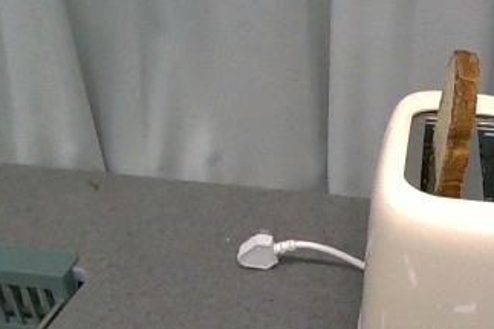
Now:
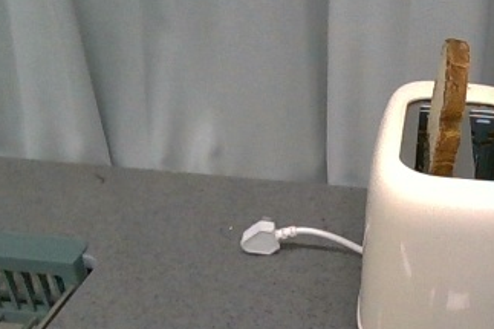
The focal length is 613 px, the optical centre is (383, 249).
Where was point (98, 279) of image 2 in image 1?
[89, 294]
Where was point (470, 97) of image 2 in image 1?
[478, 110]
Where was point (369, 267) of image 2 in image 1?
[370, 289]
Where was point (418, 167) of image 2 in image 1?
[423, 184]
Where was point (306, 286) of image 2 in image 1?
[305, 304]
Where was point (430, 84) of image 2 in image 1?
[436, 95]
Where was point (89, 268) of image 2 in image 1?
[80, 281]
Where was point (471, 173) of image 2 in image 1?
[479, 191]
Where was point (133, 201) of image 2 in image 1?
[127, 209]
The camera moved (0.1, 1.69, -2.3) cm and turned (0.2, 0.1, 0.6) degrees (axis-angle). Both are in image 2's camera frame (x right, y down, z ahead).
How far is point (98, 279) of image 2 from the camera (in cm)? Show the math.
In image 1: (89, 294)
Lens distortion: small
With the camera's turn undone = (89, 294) rotated by (-0.2, -0.1, -0.6) degrees = (88, 299)
Disparity in y = 299 - 279 = 20 px
Pixels from centre = 299 - 249 = 50 px
Depth = (focal length * move down - pixels from centre * move ahead) / disparity = (613 * 1.69 - 50 * (-2.3)) / 20 = (1035.97 - (-115)) / 20 = 1150.97 / 20 = 57.5 cm
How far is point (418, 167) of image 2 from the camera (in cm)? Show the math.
In image 1: (423, 184)
Lens distortion: small
With the camera's turn undone = (423, 184) rotated by (-0.2, -0.1, -0.6) degrees = (421, 186)
Disparity in y = 186 - 167 = 19 px
Pixels from centre = 186 - 249 = -63 px
Depth = (focal length * move down - pixels from centre * move ahead) / disparity = (613 * 1.69 - (-63) * (-2.3)) / 19 = (1035.97 - 144.9) / 19 = 891.07 / 19 = 46.9 cm
